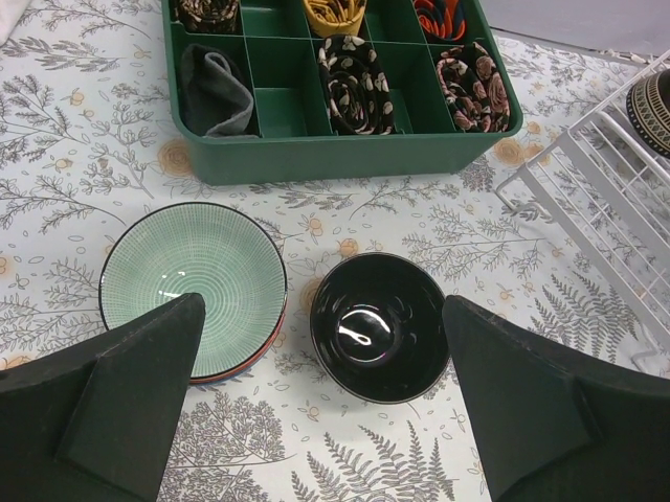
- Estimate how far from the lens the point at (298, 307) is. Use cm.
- 35.3 centimetres
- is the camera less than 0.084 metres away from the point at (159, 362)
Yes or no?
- no
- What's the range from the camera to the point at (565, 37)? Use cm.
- 57.2 centimetres
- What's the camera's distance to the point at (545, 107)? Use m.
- 0.510 metres
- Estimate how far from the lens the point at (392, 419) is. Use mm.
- 341 millimetres
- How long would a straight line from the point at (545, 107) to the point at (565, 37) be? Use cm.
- 15.1 centimetres
